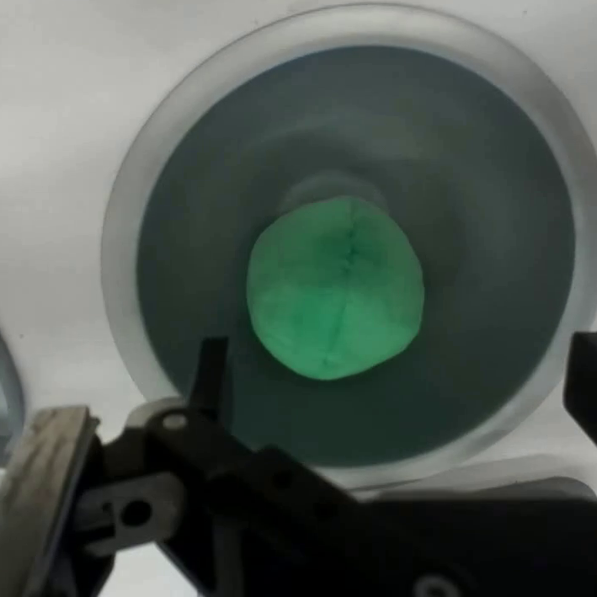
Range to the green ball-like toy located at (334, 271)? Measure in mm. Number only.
178
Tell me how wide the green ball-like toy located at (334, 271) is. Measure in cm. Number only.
5.4
